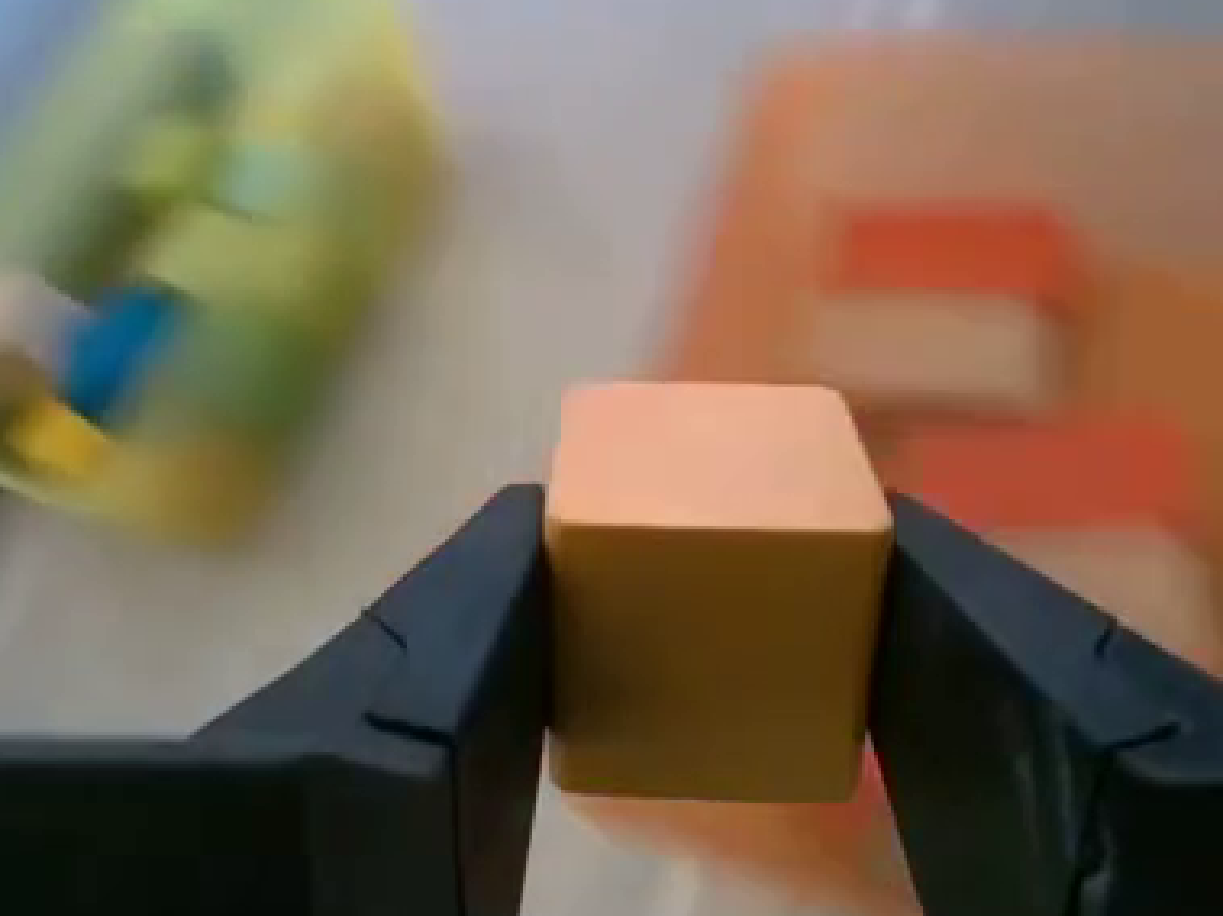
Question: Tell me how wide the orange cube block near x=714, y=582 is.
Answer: 2.8 cm

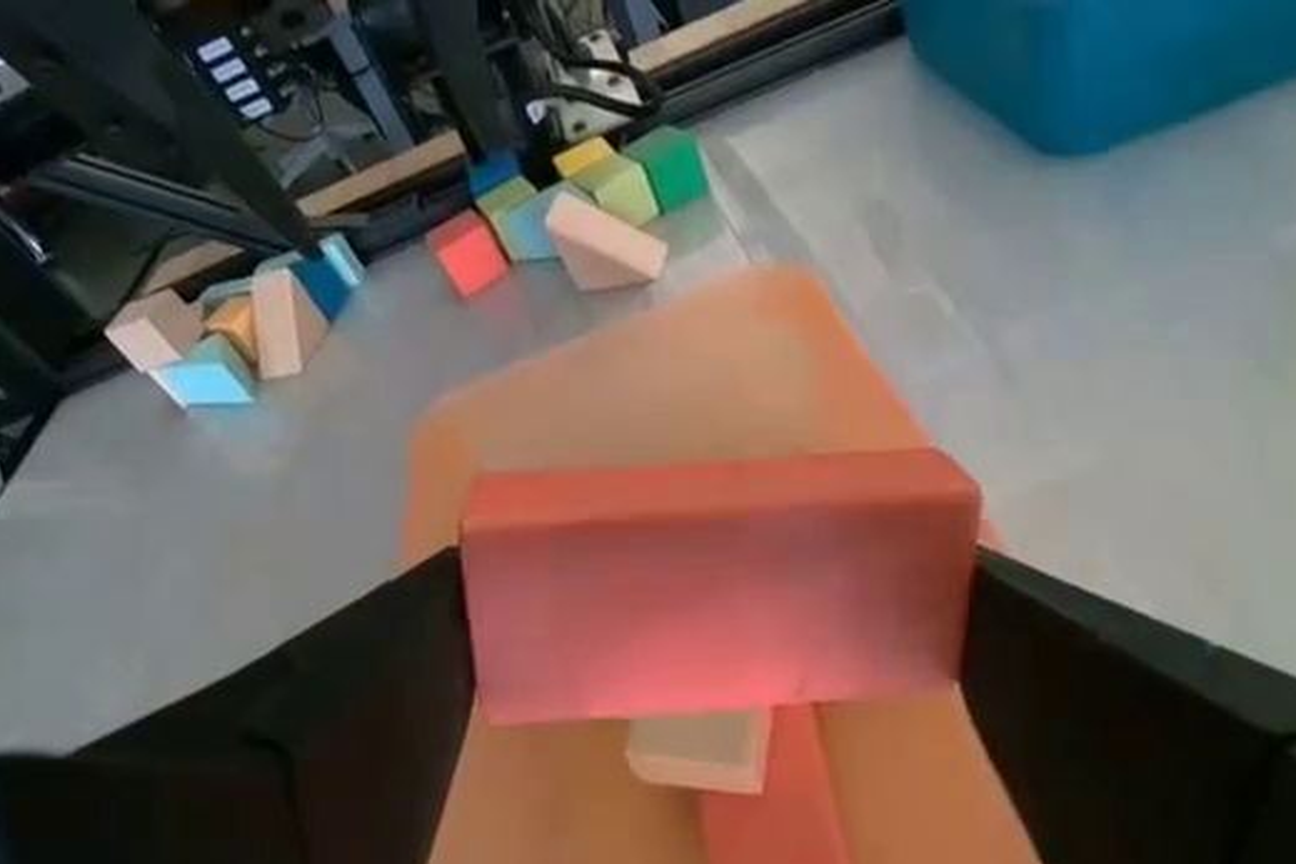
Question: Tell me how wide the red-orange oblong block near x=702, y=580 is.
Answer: 3.0 cm

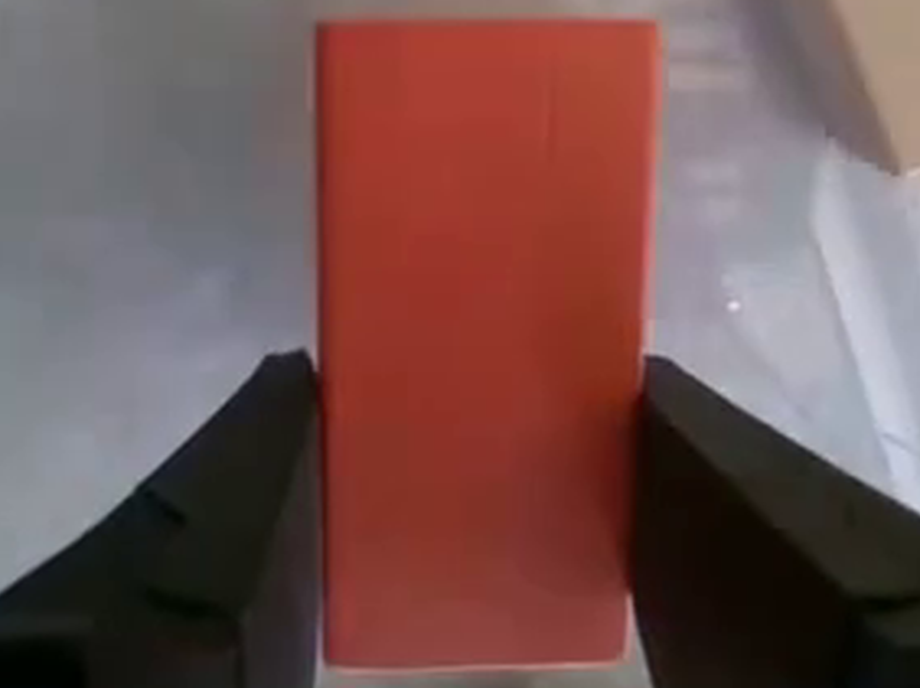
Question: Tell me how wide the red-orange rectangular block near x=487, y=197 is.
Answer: 2.7 cm

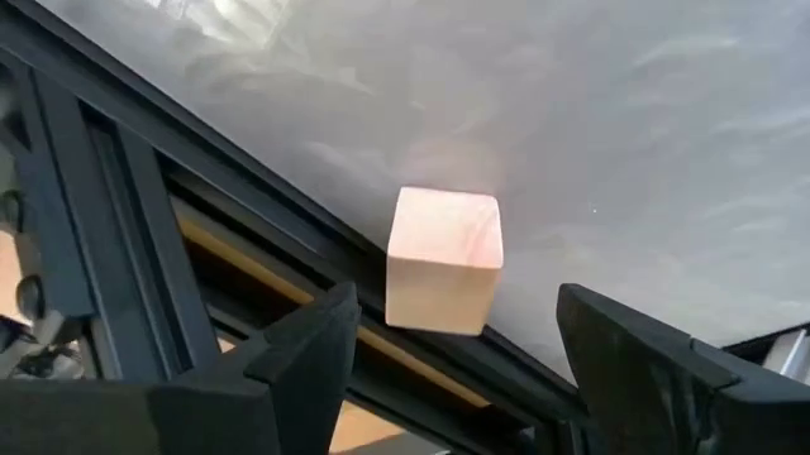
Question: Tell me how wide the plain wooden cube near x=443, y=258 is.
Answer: 2.9 cm

